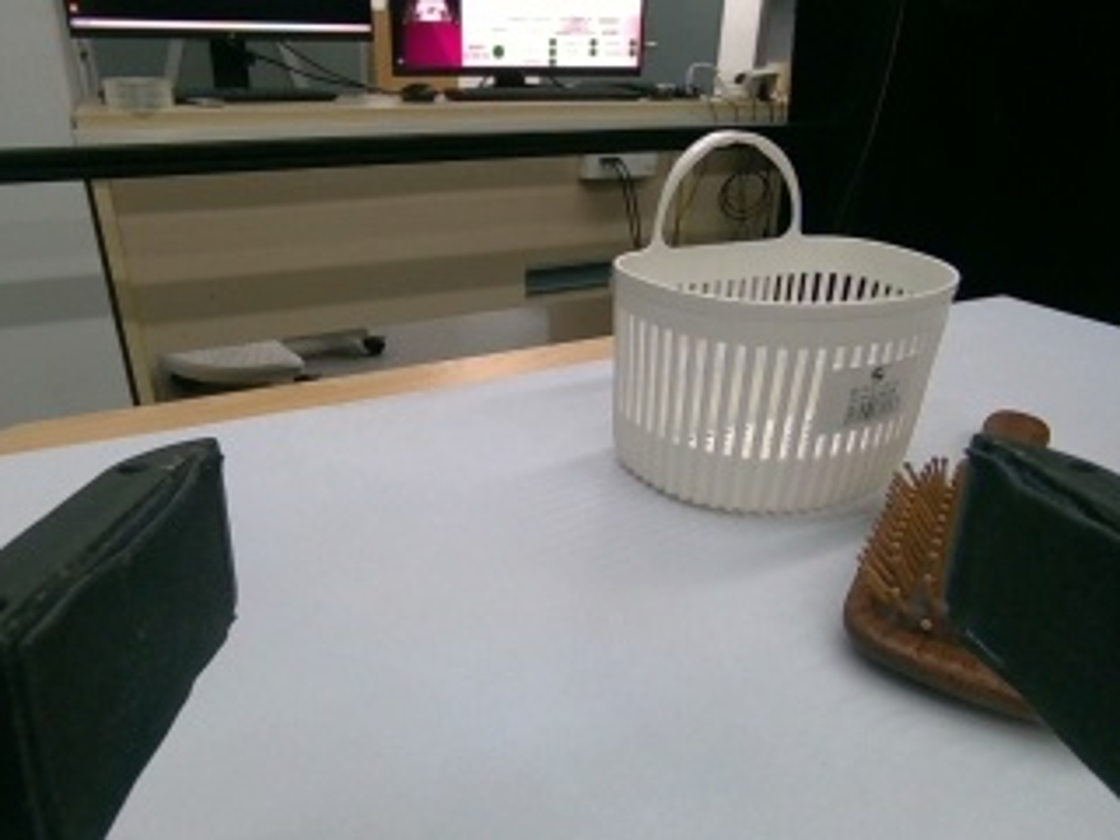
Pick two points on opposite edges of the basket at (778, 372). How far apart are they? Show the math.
Real size ≈ 14.3 cm
Edge pixels: (614, 285), (926, 380)
Size in the image = sqrt((926 - 614)^2 + (380 - 285)^2) = 326 px
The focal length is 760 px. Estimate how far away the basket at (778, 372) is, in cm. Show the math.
Depth = focal length * real size / size in the image = 760 * 14.3 / 326 = 33.3 cm
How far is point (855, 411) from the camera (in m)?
0.320
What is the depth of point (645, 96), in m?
1.792
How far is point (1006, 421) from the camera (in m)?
0.395
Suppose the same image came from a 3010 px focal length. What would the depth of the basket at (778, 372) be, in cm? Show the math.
Depth = focal length * real size / size in the image = 3010 * 14.3 / 326 = 132.0 cm
